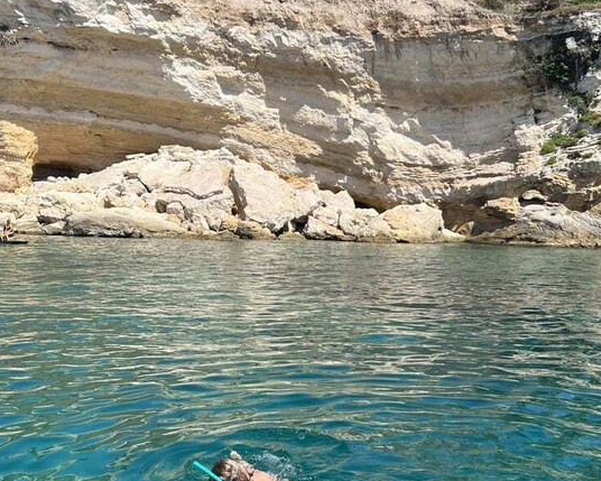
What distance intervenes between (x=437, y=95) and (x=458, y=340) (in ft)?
88.5

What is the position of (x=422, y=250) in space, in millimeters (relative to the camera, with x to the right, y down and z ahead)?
(4720, 394, 25356)

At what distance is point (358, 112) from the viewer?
34.2 meters

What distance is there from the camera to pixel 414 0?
34.6m

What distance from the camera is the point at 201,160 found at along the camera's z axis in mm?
31509

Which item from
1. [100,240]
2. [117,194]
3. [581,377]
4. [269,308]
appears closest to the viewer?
[581,377]

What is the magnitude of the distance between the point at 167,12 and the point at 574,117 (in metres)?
20.6

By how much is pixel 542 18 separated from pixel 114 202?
22.5 meters

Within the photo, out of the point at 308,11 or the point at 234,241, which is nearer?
the point at 234,241

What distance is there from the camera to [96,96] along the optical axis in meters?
31.5

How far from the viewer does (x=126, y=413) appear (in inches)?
237

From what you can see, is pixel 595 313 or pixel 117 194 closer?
pixel 595 313

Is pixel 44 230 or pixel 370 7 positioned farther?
pixel 370 7

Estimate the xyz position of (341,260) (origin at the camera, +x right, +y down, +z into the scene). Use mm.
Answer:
(1273, 630, 20337)

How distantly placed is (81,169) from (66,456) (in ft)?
106

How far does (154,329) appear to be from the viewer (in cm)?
962

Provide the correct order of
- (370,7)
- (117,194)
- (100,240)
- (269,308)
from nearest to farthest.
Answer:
1. (269,308)
2. (100,240)
3. (117,194)
4. (370,7)

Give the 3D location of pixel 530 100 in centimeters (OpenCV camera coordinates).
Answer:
(1168, -710, 3323)

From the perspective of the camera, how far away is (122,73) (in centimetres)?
3121

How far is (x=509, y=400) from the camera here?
6.64m

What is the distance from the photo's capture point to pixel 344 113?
111 ft

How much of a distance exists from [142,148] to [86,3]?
736cm

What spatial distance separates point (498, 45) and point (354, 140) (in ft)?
27.8
